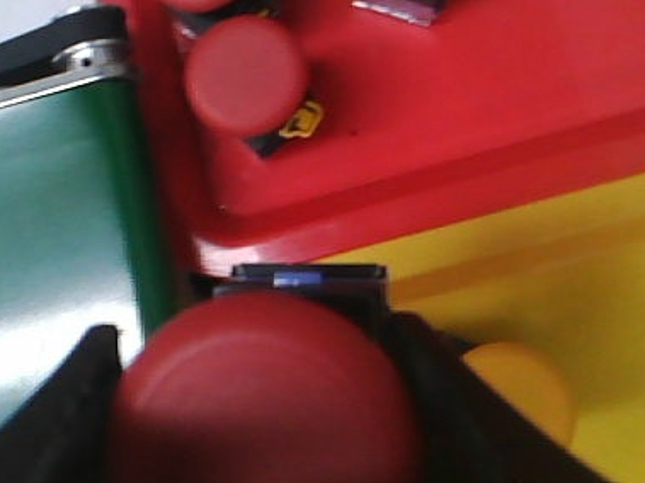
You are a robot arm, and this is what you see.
### Check whether the distance from the camera to the surface at (504, 451) exceeds 4 centimetres.
1) Yes
2) No
1) Yes

### What's the depth of the surface at (383, 371) in this frame?
1) 13.7 centimetres
2) 9.4 centimetres
3) 20.1 centimetres
2) 9.4 centimetres

### Tell me which of the surface at (460, 480) and the surface at (414, 221) sits nearer to the lens.
1) the surface at (414, 221)
2) the surface at (460, 480)
2) the surface at (460, 480)

### Estimate the camera's range to the surface at (349, 55).
1) 33.2 centimetres
2) 46.9 centimetres
1) 33.2 centimetres

